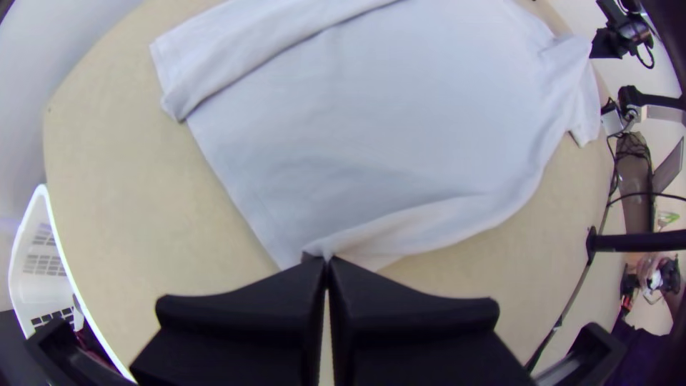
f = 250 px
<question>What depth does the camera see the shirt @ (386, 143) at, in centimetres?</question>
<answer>20.3cm</answer>
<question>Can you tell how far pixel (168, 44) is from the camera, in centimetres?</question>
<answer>20.3cm</answer>
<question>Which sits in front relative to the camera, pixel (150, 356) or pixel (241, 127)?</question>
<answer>pixel (150, 356)</answer>
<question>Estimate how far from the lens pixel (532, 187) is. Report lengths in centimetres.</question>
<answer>21.0cm</answer>
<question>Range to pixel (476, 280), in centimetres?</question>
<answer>19.5cm</answer>
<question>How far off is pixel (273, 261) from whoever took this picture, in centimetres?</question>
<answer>18.6cm</answer>
